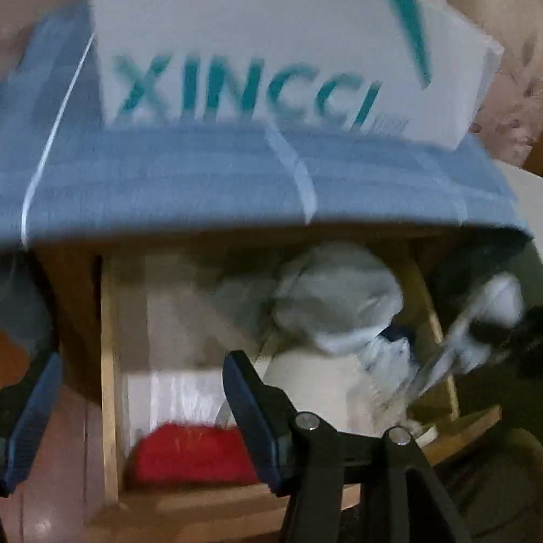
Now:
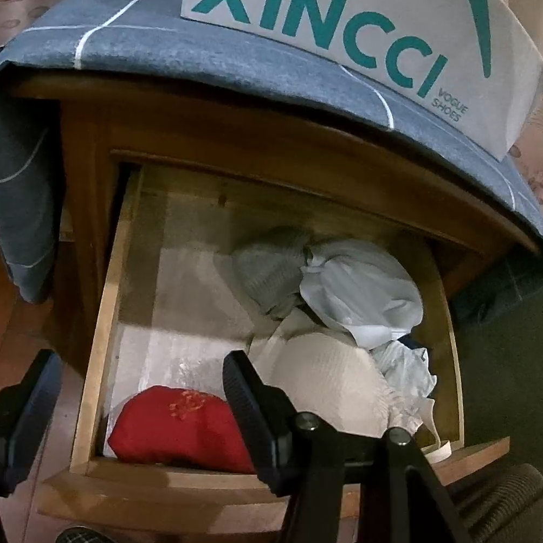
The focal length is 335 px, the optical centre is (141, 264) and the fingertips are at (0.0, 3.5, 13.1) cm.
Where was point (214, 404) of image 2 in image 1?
[213, 432]
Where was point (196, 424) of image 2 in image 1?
[201, 451]
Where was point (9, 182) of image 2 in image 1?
out of view
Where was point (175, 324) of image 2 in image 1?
[170, 364]
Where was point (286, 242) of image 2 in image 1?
[258, 268]
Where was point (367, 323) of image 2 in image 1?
[342, 331]
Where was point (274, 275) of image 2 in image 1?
[251, 301]
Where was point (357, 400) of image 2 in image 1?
[344, 402]
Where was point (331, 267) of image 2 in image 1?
[303, 283]
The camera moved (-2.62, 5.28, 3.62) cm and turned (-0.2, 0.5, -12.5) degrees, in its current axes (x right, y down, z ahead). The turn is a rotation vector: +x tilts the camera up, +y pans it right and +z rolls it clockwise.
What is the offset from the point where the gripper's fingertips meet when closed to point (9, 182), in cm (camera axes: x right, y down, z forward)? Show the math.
In image 1: out of view, so can't triangulate
Estimated depth ≈ 19.7 cm
Right of the camera ≈ -8.4 cm
Down from the camera ≈ -5.2 cm
From the fingertips = (right, down, depth) - fingertips = (-8.4, -5.2, 19.7) - (0.0, 3.5, 13.1) = (-8.4, -8.7, 6.6) cm
If I closed now, would that point be between the fingertips? no
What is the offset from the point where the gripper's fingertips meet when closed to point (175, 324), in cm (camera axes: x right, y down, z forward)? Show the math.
In image 1: (170, 364)
Lens distortion: too large to triangulate
Estimated depth ≈ 30.4 cm
Right of the camera ≈ 3.2 cm
Down from the camera ≈ 5.6 cm
From the fingertips = (right, down, depth) - fingertips = (3.2, 5.6, 30.4) - (0.0, 3.5, 13.1) = (3.2, 2.1, 17.3) cm
If I closed now, would that point be between the fingertips? no
